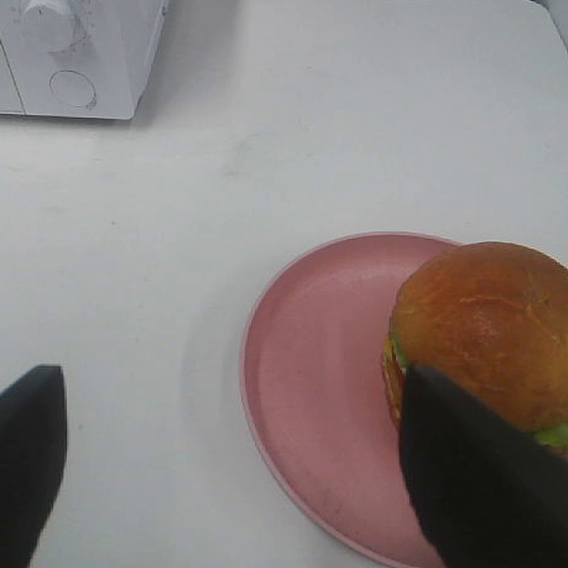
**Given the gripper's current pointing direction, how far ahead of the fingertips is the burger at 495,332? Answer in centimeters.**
15.2 cm.

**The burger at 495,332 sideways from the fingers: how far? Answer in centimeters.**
12.4 cm right.

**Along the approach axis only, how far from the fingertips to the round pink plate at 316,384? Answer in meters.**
0.219 m.

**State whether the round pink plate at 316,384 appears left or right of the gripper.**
Right.

